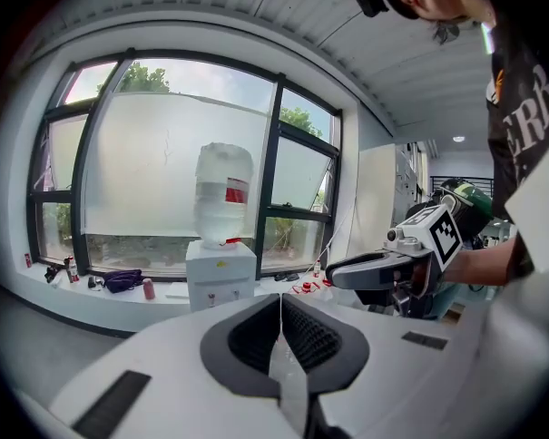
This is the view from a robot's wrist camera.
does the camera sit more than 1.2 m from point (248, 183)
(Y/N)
N.
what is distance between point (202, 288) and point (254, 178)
0.98 m.
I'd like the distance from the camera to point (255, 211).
1.24 m.
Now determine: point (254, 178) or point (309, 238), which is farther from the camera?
Point (309, 238).
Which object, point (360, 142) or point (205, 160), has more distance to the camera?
Point (360, 142).
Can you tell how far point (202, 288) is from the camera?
0.50 m.
